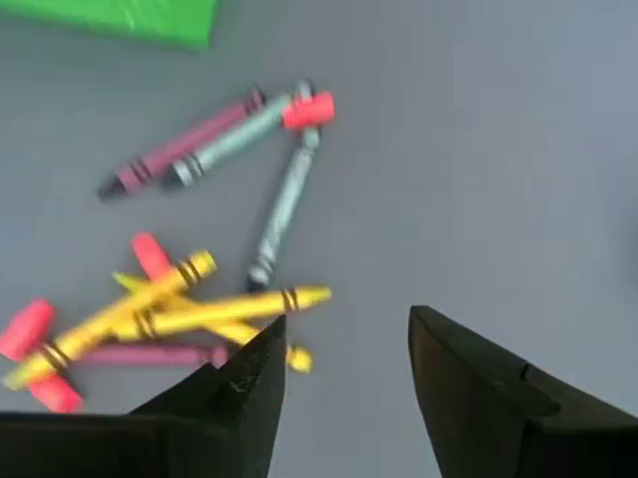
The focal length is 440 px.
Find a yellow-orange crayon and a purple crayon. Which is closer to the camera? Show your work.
Yellow-orange crayon: at (151, 324), depth: about 17.6 cm
Purple crayon: at (146, 169), depth: about 20.5 cm
Depths: 17.6 < 20.5
Closer to the camera: yellow-orange crayon
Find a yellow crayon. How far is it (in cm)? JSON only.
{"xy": [236, 331], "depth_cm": 18.8}
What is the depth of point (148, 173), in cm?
20.6
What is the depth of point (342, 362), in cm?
19.8
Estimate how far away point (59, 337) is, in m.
0.187
